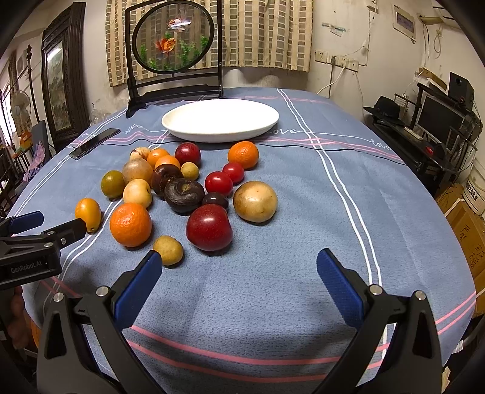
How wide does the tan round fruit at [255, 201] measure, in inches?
1.8

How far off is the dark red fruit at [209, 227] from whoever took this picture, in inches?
5.8

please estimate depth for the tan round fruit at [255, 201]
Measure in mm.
180

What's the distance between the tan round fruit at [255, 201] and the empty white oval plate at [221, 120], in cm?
30.3

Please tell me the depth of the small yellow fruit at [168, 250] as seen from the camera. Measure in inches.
5.8

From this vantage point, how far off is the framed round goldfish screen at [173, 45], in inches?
17.7

